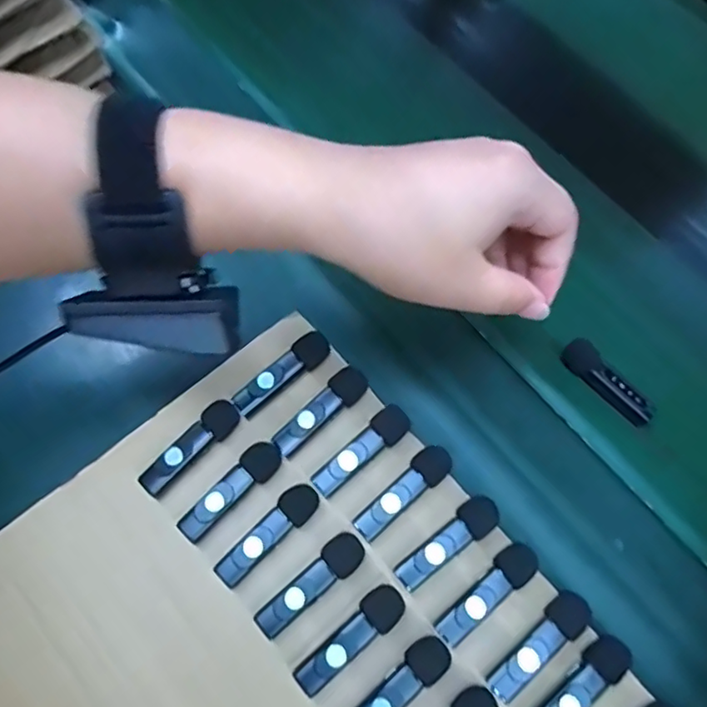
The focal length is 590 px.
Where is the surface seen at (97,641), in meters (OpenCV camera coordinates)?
(-0.138, 0.155, 0.317)

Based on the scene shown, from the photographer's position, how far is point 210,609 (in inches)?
13.22

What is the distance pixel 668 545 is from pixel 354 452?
19.0 cm

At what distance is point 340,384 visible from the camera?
0.339m

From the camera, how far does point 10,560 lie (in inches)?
12.07

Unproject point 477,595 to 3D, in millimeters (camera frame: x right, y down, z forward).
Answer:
(64, 124, 302)

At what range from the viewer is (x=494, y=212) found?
226 millimetres

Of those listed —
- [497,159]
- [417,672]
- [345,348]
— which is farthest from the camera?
[345,348]

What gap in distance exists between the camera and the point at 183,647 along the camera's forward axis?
1.084 ft

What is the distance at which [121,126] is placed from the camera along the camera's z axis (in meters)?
0.202

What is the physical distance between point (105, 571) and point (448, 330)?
0.244m

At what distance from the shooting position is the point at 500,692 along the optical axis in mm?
291

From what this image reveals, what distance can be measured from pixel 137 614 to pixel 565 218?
29.9cm

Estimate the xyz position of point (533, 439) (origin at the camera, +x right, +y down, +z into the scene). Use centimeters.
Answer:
(11.1, 5.3, 36.5)

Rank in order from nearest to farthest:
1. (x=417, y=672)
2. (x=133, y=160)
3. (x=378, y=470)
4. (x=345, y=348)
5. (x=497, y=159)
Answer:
(x=133, y=160), (x=497, y=159), (x=417, y=672), (x=378, y=470), (x=345, y=348)

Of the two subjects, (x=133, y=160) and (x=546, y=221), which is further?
(x=546, y=221)

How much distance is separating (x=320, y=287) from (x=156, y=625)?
214 millimetres

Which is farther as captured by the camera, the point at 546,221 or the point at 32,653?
the point at 32,653

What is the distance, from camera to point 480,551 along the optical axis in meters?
0.320

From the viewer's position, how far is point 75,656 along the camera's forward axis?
1.025ft

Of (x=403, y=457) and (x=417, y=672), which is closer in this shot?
(x=417, y=672)

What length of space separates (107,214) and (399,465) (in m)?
0.203

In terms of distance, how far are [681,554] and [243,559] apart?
0.247 m
